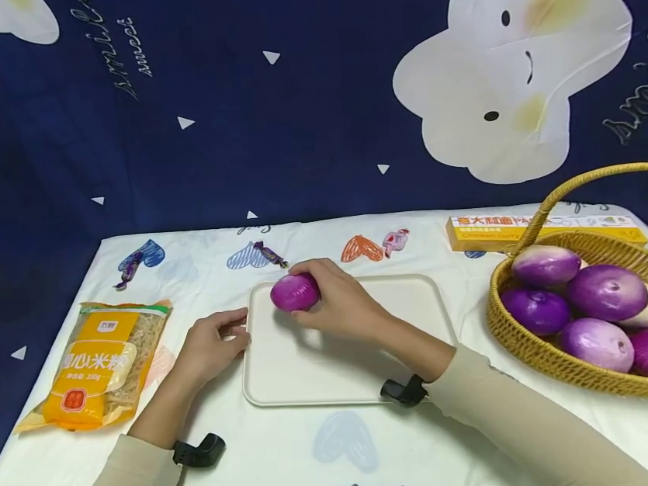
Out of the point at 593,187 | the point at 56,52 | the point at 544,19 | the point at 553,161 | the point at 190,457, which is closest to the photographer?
the point at 190,457

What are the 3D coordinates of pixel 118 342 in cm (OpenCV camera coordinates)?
(-29.3, 15.8, 48.8)

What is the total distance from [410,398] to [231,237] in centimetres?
43.7

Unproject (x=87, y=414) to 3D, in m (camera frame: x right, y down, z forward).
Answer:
(-0.300, 0.243, 0.428)

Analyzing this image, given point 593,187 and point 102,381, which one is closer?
point 102,381

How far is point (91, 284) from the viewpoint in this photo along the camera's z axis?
60.3 centimetres

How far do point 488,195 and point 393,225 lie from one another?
184 millimetres

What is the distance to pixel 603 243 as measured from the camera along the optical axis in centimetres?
59.0

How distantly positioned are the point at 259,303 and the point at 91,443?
0.973 feet

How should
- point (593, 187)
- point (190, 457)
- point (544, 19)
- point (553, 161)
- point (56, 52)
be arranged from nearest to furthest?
point (190, 457) → point (56, 52) → point (544, 19) → point (553, 161) → point (593, 187)

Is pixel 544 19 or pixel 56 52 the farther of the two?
pixel 544 19

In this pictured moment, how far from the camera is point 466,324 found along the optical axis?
0.56 meters

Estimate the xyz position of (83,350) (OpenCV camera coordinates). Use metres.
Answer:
(-0.337, 0.168, 0.473)

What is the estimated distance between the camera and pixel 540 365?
0.51 metres

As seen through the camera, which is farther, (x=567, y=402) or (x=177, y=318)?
(x=177, y=318)

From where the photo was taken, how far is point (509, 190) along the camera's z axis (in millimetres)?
718

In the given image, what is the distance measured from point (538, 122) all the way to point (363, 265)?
13.61 inches

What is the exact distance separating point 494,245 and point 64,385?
692mm

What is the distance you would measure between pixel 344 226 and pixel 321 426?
0.40m

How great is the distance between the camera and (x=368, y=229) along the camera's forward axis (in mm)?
713

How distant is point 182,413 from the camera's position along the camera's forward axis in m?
0.41

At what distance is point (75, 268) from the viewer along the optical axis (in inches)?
23.49

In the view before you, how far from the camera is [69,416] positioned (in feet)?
1.40
